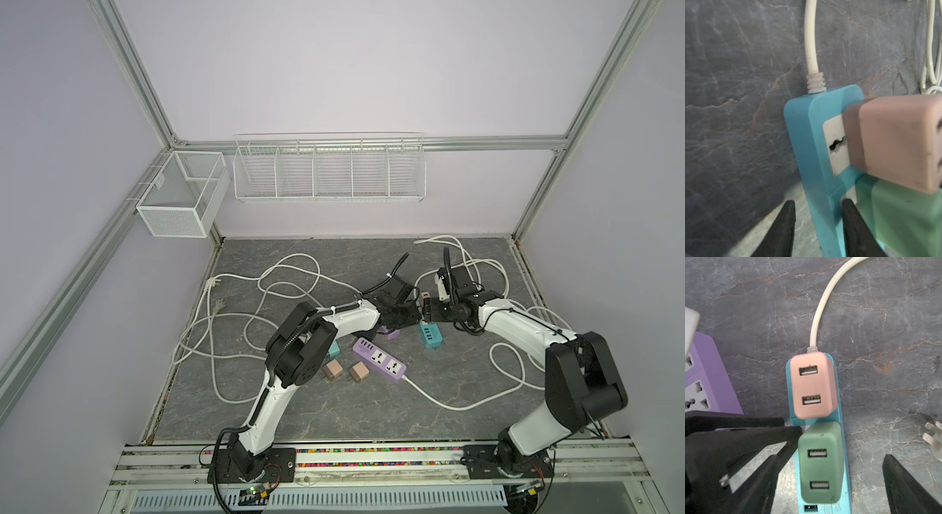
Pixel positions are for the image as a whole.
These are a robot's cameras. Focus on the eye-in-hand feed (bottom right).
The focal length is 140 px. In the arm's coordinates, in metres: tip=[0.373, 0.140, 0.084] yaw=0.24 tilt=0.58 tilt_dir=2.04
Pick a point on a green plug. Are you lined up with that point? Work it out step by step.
Green plug: pixel (820, 464)
Spot straight below the gripper: (828, 463)
Error right in the image: about -0.004 m
Error up in the image: about 0.002 m
Image right, in the arm's axes = (cos(yaw), sin(yaw)) = (cos(0.24), sin(0.24)) = (0.971, 0.238)
Image up, in the arm's axes = (-sin(yaw), cos(yaw)) = (-0.238, 0.971)
Move = error right * image right + error up * image up = -0.004 * (0.971, 0.238) + 0.002 * (-0.238, 0.971) = (-0.004, 0.001) m
New position = tip + move = (0.373, 0.140) + (-0.004, 0.001) = (0.369, 0.141) m
Length of the move = sqrt((-0.004)^2 + 0.001^2) = 0.004 m
Lined up (within 0.02 m)? 0.004 < 0.02, so yes
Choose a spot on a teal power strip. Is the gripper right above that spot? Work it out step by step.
Teal power strip: pixel (839, 417)
Spot straight below the gripper: (828, 463)
Error right in the image: about 0.004 m
Error up in the image: about 0.022 m
Image right, in the arm's axes = (cos(yaw), sin(yaw)) = (cos(0.24), sin(0.24)) = (0.971, 0.238)
Image up, in the arm's axes = (-sin(yaw), cos(yaw)) = (-0.238, 0.971)
Move = error right * image right + error up * image up = 0.004 * (0.971, 0.238) + 0.022 * (-0.238, 0.971) = (-0.001, 0.022) m
New position = tip + move = (0.373, 0.140) + (-0.001, 0.022) = (0.372, 0.162) m
Length of the move = sqrt((-0.001)^2 + 0.022^2) = 0.022 m
Lined up (within 0.02 m)? 0.022 >= 0.02, so no
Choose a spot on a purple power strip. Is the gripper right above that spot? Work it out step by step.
Purple power strip: pixel (698, 381)
Spot straight below the gripper: (828, 463)
Error right in the image: about -0.148 m
Error up in the image: about 0.056 m
Image right, in the arm's axes = (cos(yaw), sin(yaw)) = (cos(0.24), sin(0.24)) = (0.971, 0.238)
Image up, in the arm's axes = (-sin(yaw), cos(yaw)) = (-0.238, 0.971)
Move = error right * image right + error up * image up = -0.148 * (0.971, 0.238) + 0.056 * (-0.238, 0.971) = (-0.157, 0.019) m
New position = tip + move = (0.373, 0.140) + (-0.157, 0.019) = (0.216, 0.159) m
Length of the move = sqrt((-0.157)^2 + 0.019^2) = 0.158 m
Lined up (within 0.02 m)? 0.158 >= 0.02, so no
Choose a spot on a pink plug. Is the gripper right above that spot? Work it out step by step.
Pink plug: pixel (811, 386)
Spot straight below the gripper: (828, 463)
Error right in the image: about -0.009 m
Error up in the image: about 0.047 m
Image right, in the arm's axes = (cos(yaw), sin(yaw)) = (cos(0.24), sin(0.24)) = (0.971, 0.238)
Image up, in the arm's axes = (-sin(yaw), cos(yaw)) = (-0.238, 0.971)
Move = error right * image right + error up * image up = -0.009 * (0.971, 0.238) + 0.047 * (-0.238, 0.971) = (-0.020, 0.043) m
New position = tip + move = (0.373, 0.140) + (-0.020, 0.043) = (0.353, 0.183) m
Length of the move = sqrt((-0.020)^2 + 0.043^2) = 0.047 m
Lined up (within 0.02 m)? 0.047 >= 0.02, so no
